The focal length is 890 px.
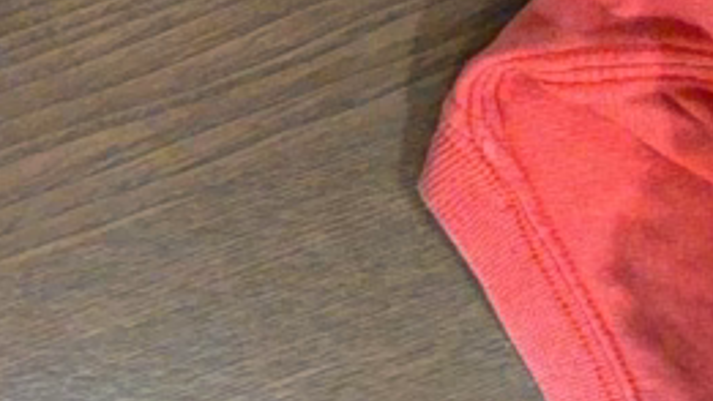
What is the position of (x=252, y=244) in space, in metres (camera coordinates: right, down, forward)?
(-0.025, 0.010, 0.217)

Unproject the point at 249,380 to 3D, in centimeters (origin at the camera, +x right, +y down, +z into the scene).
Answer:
(-2.7, 4.5, 22.5)

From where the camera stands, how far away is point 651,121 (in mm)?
201

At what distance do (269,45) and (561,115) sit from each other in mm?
69

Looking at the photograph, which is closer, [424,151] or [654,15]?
[654,15]

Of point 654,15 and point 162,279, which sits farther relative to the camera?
point 162,279

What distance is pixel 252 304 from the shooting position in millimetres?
220

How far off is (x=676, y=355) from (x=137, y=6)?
15.0cm

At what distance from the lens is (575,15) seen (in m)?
0.191

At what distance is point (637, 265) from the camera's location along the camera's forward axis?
0.676 ft

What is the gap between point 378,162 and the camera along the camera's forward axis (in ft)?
0.694

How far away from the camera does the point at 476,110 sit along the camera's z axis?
0.199 meters

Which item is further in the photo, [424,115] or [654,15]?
[424,115]

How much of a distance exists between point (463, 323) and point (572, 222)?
1.52 inches

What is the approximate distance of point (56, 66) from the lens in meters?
0.207

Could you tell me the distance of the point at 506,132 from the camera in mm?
202

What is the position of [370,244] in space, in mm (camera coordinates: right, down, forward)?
(3, 10, 217)

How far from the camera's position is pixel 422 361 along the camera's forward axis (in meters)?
0.224

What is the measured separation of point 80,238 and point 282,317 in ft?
0.173

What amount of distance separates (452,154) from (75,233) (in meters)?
0.093

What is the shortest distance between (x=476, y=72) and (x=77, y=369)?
12.3 centimetres
